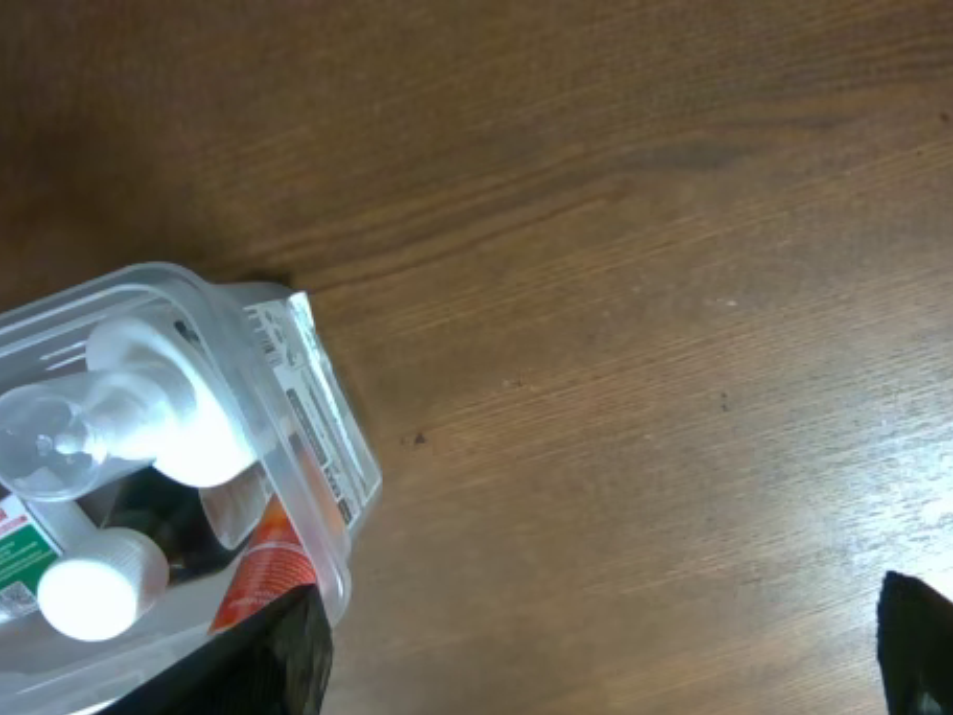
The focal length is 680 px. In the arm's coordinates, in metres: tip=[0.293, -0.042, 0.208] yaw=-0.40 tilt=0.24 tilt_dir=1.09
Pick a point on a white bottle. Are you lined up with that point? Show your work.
White bottle: pixel (74, 429)
Going straight down, the gripper lands at: (570, 359)
Gap right in the picture ≈ -0.125 m
Gap up in the picture ≈ 0.006 m, ignoring height (the point only appears below the landing spot because of the viewpoint)
Picture right, in the arm's axes = (cos(yaw), sin(yaw)) = (cos(-0.40), sin(-0.40)) = (0.921, -0.389)
Picture up, in the arm's axes = (-sin(yaw), cos(yaw)) = (0.389, 0.921)
Move = gap right × picture right + gap up × picture up = -0.125 × (0.921, -0.389) + 0.006 × (0.389, 0.921) = (-0.113, 0.054) m
Goal = tip + move = (0.293, -0.042) + (-0.113, 0.054) = (0.180, 0.012) m
Length of the move = √((-0.113)² + 0.054²) = 0.125 m
Lined up (within 0.02 m)? 0.125 ≥ 0.02, so no
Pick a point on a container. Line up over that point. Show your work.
Container: pixel (19, 680)
Going straight down, the gripper lands at: (570, 359)
Gap right in the picture ≈ -0.257 m
Gap up in the picture ≈ -0.150 m
Picture right, in the arm's axes = (cos(yaw), sin(yaw)) = (cos(-0.40), sin(-0.40)) = (0.921, -0.389)
Picture up, in the arm's axes = (-sin(yaw), cos(yaw)) = (0.389, 0.921)
Move = gap right × picture right + gap up × picture up = -0.257 × (0.921, -0.389) + (-0.150) × (0.389, 0.921) = (-0.295, -0.038) m
Goal = tip + move = (0.293, -0.042) + (-0.295, -0.038) = (-0.002, -0.080) m
Length of the move = √((-0.295)² + (-0.038)²) = 0.297 m
Lined up before the move (within 0.02 m)? 0.297 ≥ 0.02, so no
